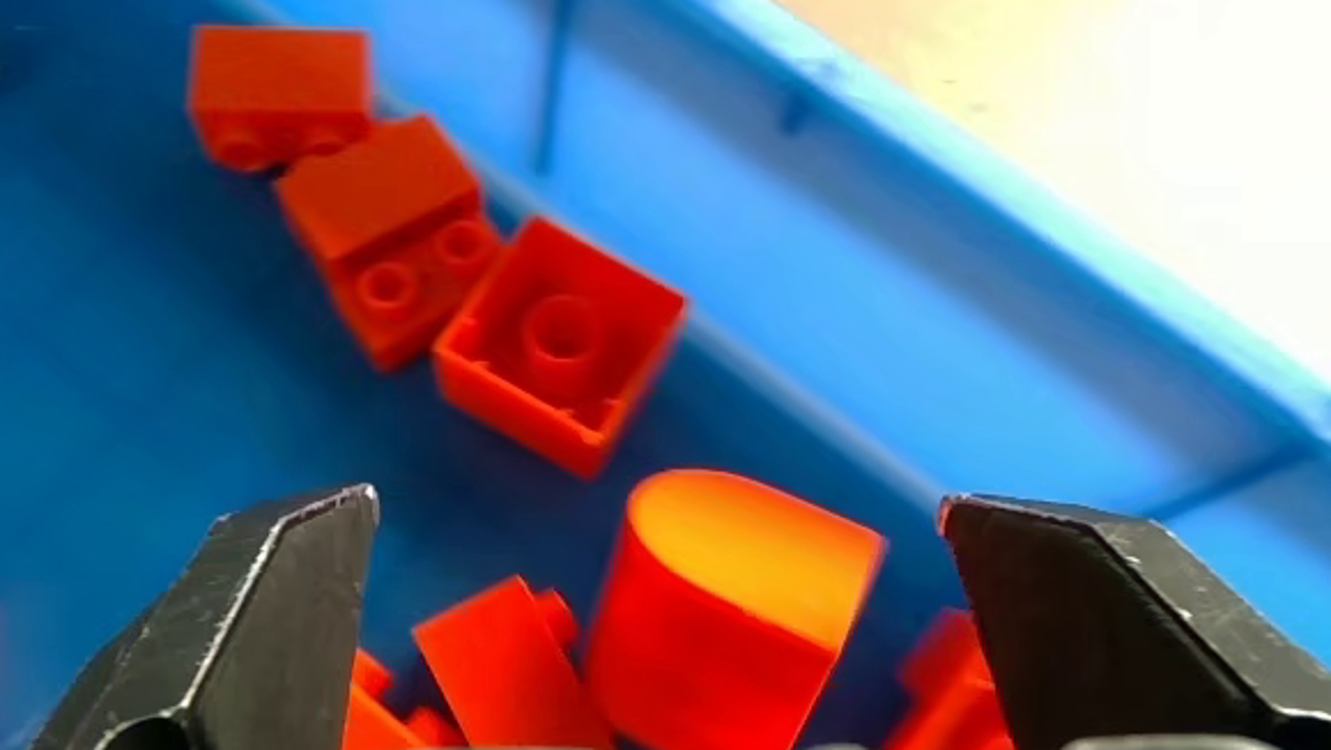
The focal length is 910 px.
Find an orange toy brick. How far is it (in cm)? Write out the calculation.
Position in the image: (559, 339)
Opposite edges: (504, 434), (606, 254)
Size in the image = √((606 − 504)² + (434 − 254)²) = 207 px
Real size ≈ 3.6 cm
Distance = focal length × real size / size in the image = 910 × 3.6 / 207 = 15.8 cm
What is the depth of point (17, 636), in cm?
14.9
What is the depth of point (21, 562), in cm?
15.3
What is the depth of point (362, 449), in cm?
16.5
